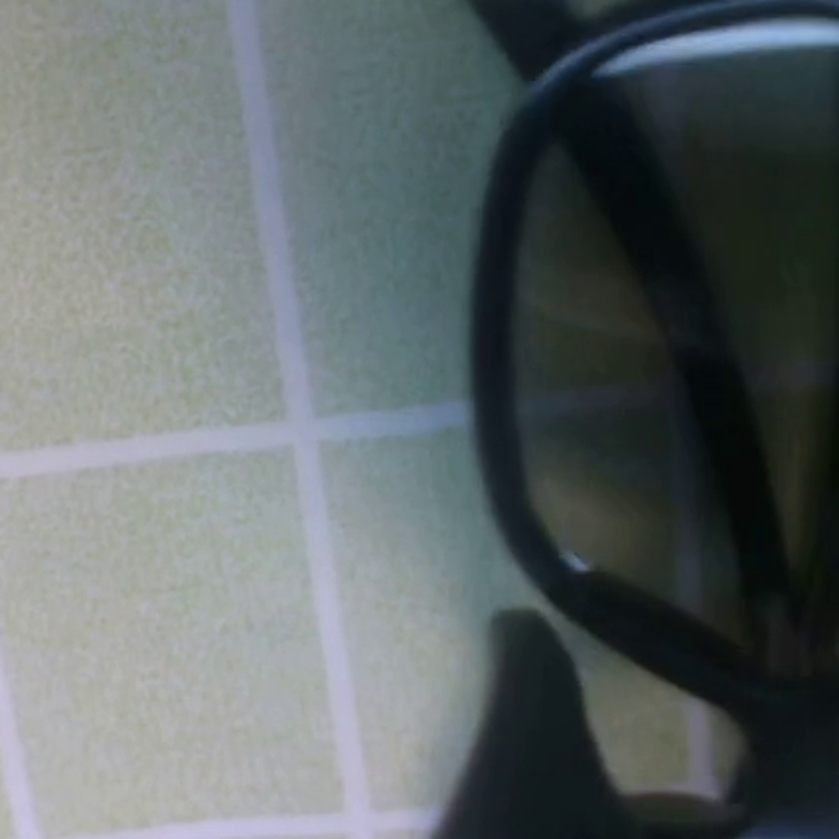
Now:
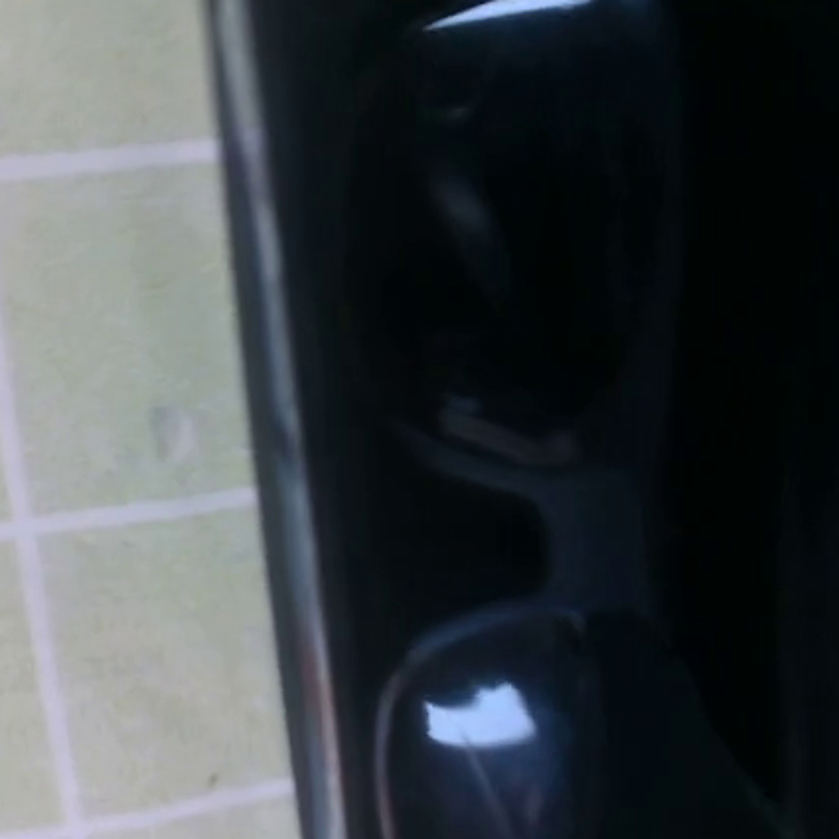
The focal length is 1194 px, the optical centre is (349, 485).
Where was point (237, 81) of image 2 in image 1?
out of view
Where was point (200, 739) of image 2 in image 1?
out of view
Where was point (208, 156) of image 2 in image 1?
out of view
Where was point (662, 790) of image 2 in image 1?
on the gripper
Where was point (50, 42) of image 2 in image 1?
out of view
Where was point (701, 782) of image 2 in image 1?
on the gripper
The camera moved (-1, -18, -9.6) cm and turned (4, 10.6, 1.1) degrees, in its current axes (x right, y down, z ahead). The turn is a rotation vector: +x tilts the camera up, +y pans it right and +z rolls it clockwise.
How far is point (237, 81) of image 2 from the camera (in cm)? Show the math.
Match in image 1: out of view, so can't triangulate
Depth ≈ 15.3 cm
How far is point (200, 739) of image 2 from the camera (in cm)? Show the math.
Match in image 1: out of view, so can't triangulate
Depth ≈ 17.9 cm
